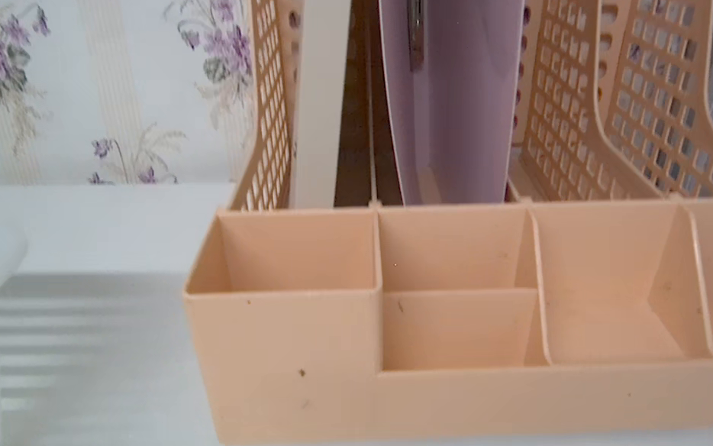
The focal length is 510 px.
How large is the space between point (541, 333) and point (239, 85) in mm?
386

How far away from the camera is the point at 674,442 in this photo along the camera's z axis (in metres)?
0.26

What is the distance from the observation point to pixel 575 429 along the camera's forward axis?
0.27 meters

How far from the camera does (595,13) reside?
0.36 m

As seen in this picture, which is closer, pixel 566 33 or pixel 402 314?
pixel 402 314

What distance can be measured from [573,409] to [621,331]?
5.5 centimetres

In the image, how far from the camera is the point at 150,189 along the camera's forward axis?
1.701 feet

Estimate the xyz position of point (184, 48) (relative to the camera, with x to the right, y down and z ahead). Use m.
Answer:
(-0.169, -0.161, 0.510)

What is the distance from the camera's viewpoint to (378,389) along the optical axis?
0.25m

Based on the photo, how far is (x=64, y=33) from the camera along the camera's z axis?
0.50 m

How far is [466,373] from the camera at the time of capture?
244 millimetres

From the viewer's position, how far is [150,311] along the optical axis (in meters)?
0.35

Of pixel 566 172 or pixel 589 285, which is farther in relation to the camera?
pixel 566 172

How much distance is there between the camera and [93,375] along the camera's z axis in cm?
30.7

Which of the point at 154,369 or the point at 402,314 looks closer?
the point at 402,314

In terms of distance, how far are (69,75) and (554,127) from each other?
471 mm

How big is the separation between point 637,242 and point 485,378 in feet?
0.39

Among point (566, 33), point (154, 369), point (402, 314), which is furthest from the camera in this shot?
point (566, 33)

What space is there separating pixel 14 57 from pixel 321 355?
0.47 metres

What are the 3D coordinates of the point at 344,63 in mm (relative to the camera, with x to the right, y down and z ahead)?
(-5, -70, 241)

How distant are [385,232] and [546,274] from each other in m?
0.10

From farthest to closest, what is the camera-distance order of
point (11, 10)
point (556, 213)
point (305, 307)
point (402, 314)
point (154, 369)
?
1. point (11, 10)
2. point (154, 369)
3. point (556, 213)
4. point (402, 314)
5. point (305, 307)

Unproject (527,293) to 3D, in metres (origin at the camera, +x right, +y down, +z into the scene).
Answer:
(0.087, 0.033, 0.259)
